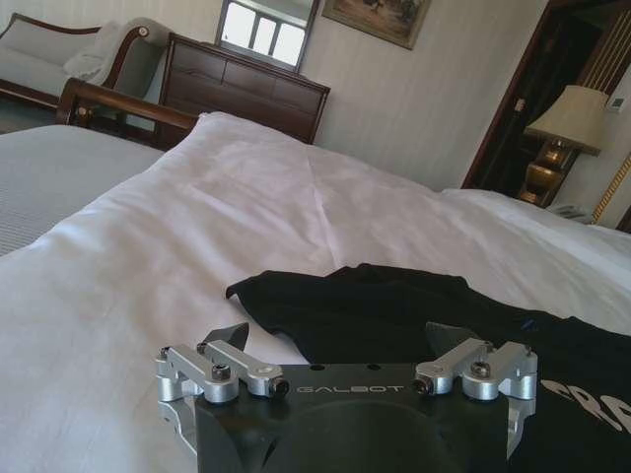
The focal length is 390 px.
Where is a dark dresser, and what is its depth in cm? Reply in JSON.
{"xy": [207, 78], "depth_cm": 270.3}
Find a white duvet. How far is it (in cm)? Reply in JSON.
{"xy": [128, 278], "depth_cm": 30.8}
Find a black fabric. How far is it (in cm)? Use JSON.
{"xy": [362, 314], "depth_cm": 35.4}
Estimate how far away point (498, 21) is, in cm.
319.7
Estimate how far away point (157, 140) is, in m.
2.75
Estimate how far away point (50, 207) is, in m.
0.74
